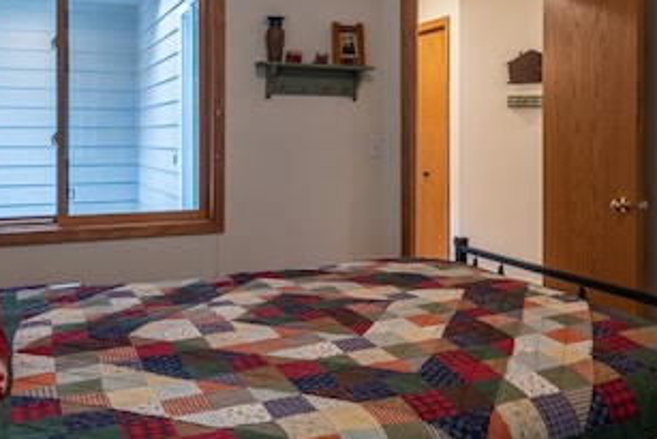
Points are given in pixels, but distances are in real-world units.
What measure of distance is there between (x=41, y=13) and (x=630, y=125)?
2.73 meters

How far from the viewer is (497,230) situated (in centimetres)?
503

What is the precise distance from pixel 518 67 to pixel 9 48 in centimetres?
297

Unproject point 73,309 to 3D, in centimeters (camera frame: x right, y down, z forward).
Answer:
(-67, 23, 210)

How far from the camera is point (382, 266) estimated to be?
257 cm

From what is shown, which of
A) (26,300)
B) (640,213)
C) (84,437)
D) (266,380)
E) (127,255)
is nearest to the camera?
(84,437)

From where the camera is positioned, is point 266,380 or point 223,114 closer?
point 266,380

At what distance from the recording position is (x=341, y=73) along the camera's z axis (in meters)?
3.85

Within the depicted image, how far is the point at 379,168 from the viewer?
156 inches

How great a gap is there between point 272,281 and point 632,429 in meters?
1.25

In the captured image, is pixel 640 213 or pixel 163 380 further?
pixel 640 213

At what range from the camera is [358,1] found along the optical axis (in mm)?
3836

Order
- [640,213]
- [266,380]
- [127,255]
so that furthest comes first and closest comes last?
[127,255]
[640,213]
[266,380]

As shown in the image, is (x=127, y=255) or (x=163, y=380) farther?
(x=127, y=255)

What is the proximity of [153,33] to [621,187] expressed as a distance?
246 centimetres

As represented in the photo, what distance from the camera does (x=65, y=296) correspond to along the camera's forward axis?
2.26 meters

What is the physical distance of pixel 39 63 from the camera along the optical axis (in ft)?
11.5

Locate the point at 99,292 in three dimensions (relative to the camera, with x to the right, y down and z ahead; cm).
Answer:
(-67, 20, 232)

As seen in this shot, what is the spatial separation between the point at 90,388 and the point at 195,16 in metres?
2.61

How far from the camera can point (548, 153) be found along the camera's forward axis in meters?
3.58

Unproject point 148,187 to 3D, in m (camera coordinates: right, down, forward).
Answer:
(-0.89, -0.18, 3.83)

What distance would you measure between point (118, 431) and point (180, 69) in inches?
112

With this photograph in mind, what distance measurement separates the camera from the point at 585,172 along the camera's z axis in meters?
3.31
